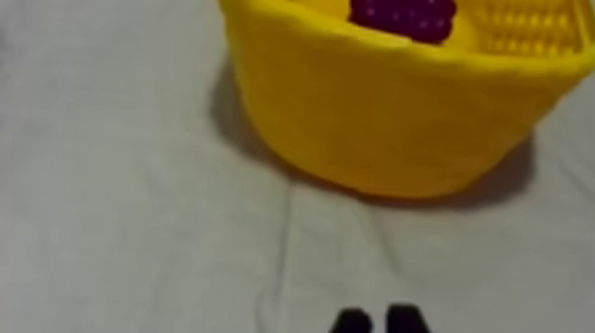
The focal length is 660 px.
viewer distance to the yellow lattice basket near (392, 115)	27.0 centimetres
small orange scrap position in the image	not visible
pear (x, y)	not visible
